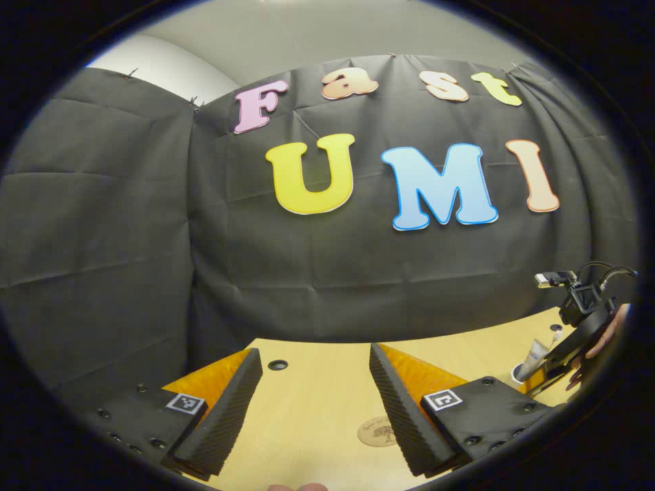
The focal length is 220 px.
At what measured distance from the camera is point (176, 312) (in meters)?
0.88

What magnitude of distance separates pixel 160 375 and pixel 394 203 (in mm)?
1431

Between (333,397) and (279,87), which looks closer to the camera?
(333,397)

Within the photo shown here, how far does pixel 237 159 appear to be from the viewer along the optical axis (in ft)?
3.27

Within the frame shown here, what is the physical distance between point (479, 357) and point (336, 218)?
0.76 meters

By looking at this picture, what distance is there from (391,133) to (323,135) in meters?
0.31

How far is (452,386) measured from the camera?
7.3 cm

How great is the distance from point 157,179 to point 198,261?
1.935 ft

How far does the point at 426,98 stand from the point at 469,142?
33.1cm

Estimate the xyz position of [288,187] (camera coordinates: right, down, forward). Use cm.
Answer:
(-17.2, -29.3, 92.5)

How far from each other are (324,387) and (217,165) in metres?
1.25

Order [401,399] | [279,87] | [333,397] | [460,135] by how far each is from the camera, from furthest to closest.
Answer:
[279,87] > [460,135] > [333,397] > [401,399]

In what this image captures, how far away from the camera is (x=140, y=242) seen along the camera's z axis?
0.76 m

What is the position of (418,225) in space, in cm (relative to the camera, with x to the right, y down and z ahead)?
(34.6, -8.6, 76.8)

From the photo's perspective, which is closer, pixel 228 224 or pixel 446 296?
pixel 446 296

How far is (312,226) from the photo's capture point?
2.916 ft

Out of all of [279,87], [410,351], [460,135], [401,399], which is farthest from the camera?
[279,87]

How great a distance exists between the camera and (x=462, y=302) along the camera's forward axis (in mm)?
712

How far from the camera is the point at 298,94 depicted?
3.036 feet

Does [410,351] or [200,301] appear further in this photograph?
[200,301]

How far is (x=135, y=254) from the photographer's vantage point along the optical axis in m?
0.72

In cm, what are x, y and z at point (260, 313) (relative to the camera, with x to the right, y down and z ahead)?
(-31.1, 36.5, 94.5)

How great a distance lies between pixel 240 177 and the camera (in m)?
0.99
